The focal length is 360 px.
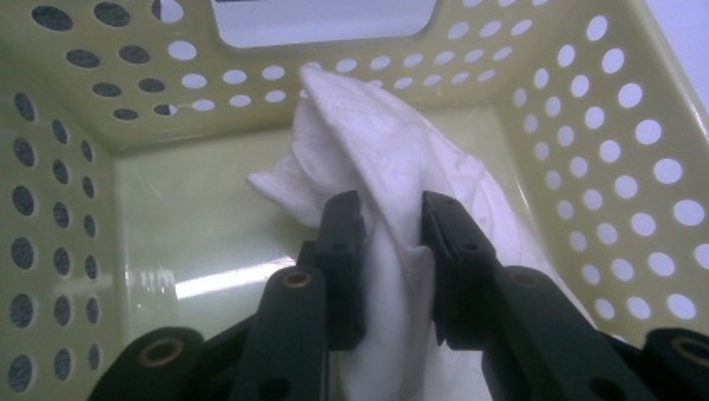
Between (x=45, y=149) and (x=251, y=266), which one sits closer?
(x=45, y=149)

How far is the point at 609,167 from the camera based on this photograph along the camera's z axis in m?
0.143

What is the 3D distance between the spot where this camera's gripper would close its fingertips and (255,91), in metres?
0.083

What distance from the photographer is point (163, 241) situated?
15.5cm

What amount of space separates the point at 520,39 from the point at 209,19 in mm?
128

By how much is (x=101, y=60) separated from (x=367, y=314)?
4.61 inches

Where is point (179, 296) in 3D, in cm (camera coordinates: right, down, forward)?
(-7.3, 4.0, 15.0)

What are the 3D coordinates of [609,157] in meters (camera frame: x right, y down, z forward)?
(0.100, -0.017, 0.142)

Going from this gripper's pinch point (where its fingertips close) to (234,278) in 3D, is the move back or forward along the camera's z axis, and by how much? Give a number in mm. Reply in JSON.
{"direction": "forward", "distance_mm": 42}

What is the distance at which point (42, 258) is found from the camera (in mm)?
104

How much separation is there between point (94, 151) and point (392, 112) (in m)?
0.118

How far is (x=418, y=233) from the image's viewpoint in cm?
9.5

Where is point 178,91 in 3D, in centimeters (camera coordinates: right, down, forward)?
(-6.9, -4.3, 14.0)

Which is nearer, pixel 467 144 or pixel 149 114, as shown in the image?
pixel 149 114

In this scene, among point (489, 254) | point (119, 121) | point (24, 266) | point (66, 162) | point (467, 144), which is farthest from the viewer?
point (467, 144)

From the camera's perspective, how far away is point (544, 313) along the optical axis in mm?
61

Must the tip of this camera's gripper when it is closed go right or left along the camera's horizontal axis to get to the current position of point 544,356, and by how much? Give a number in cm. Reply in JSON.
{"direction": "right", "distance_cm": 1.8}

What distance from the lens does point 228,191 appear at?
0.543ft

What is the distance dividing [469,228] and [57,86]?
0.453ft

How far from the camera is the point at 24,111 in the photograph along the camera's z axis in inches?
4.25

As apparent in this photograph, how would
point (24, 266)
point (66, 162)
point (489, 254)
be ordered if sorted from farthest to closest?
point (66, 162)
point (24, 266)
point (489, 254)

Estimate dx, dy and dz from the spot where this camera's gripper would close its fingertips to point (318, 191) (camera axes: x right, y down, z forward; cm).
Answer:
(-2.2, -1.1, 1.1)

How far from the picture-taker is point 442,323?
8.1 centimetres

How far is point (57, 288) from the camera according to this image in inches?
4.24

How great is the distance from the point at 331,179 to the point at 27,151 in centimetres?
9.0

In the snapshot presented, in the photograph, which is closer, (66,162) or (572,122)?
(66,162)

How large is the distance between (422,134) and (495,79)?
83 mm
